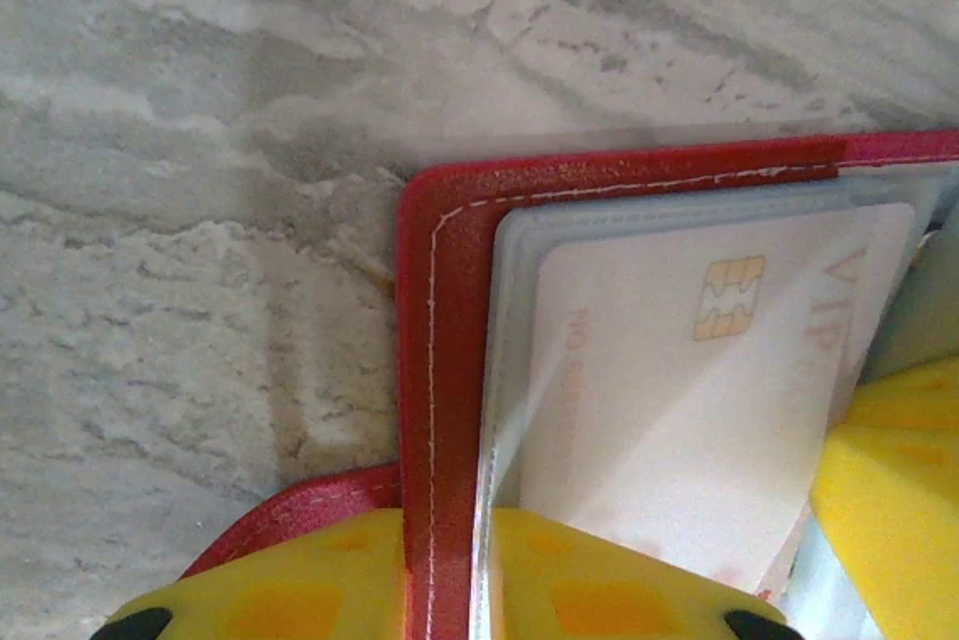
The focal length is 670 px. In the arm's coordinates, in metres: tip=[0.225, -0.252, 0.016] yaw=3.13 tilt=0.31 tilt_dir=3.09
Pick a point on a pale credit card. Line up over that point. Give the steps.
Pale credit card: pixel (681, 380)
Going straight down, the gripper lands at: (446, 545)
Gap right in the picture ≈ 0.032 m
Gap up in the picture ≈ 0.023 m
Picture right, in the arm's axes = (cos(yaw), sin(yaw)) = (cos(3.13), sin(3.13)) = (-1.000, 0.012)
Picture up, in the arm's axes = (-sin(yaw), cos(yaw)) = (-0.012, -1.000)
Move = gap right × picture right + gap up × picture up = 0.032 × (-1.000, 0.012) + 0.023 × (-0.012, -1.000) = (-0.032, -0.023) m
Target = tip + move = (0.225, -0.252) + (-0.032, -0.023) = (0.193, -0.275) m
Distance to move = √((-0.032)² + (-0.023)²) = 0.039 m
Lined up already (within 0.02 m)? 0.039 ≥ 0.02, so no
